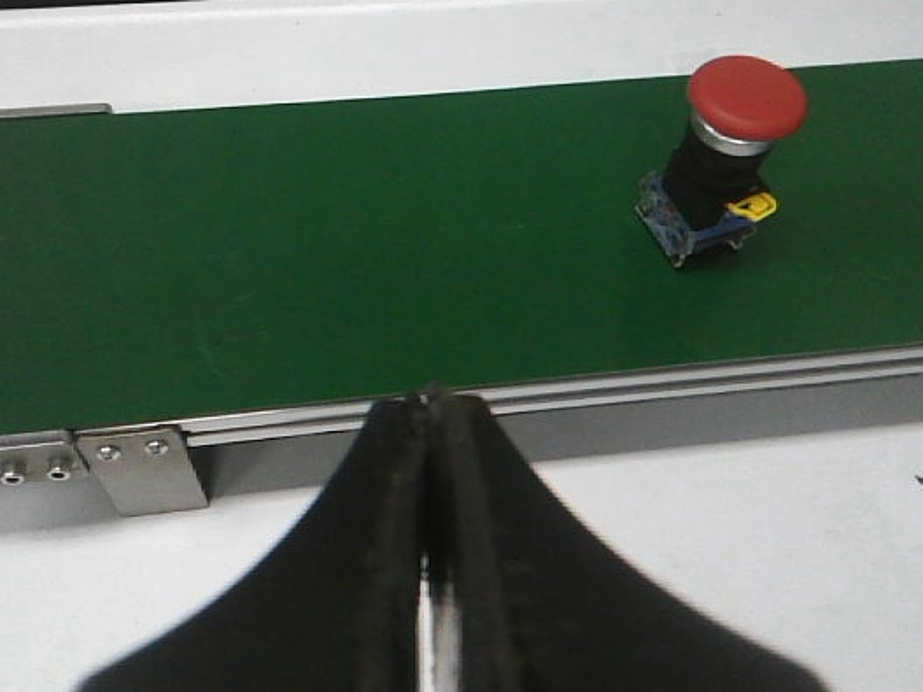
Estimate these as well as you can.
Width of the red button at x=748, y=98 please. -> 3.7 centimeters
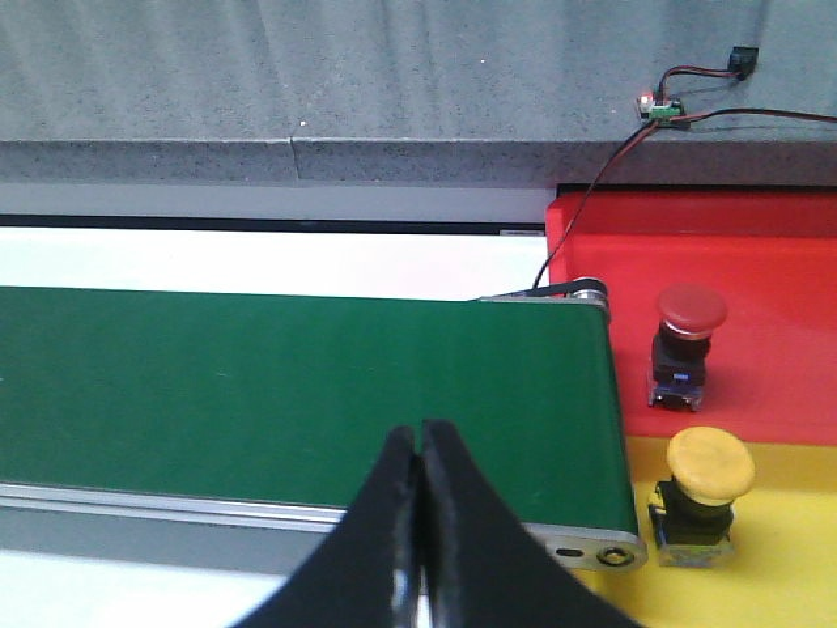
Width of the yellow button at x=710, y=463 please. -> 3.7 centimeters
